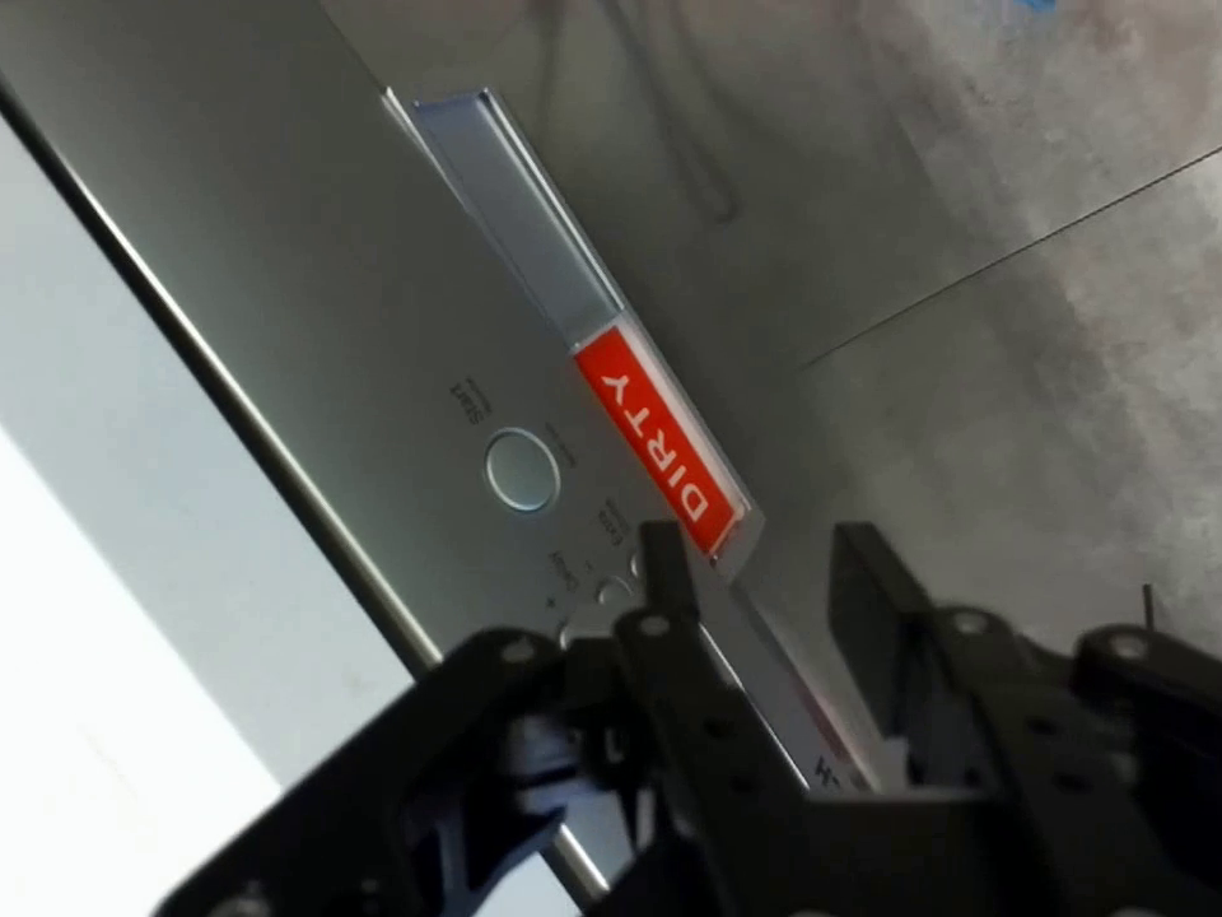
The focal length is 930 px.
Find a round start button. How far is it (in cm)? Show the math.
Pixel: (521, 470)
Edges: (521, 429), (521, 512)
Span in the image = 512 − 429 = 83 px
Actual span ≈ 2.2 cm
Depth = focal length × actual span ÷ span in the image = 930 × 2.2 ÷ 83 = 24.7 cm
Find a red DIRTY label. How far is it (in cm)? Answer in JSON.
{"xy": [658, 440], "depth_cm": 29.4}
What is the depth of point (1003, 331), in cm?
88.3
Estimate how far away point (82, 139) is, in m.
0.191
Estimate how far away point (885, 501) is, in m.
0.972
